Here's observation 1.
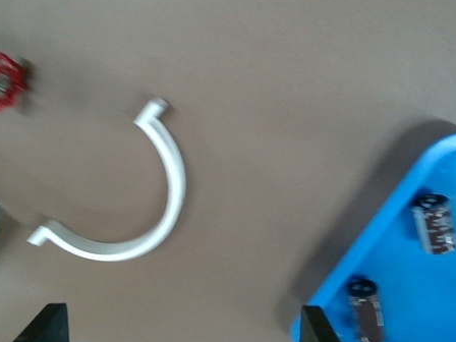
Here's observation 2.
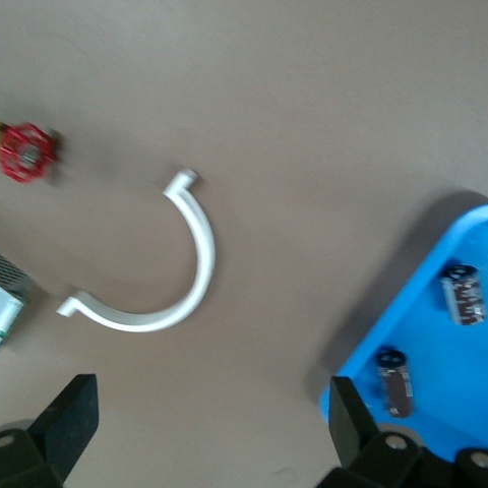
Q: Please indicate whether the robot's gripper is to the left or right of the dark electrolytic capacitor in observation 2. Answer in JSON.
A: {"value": "left"}
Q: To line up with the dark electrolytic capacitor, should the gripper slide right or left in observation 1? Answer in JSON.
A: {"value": "right"}
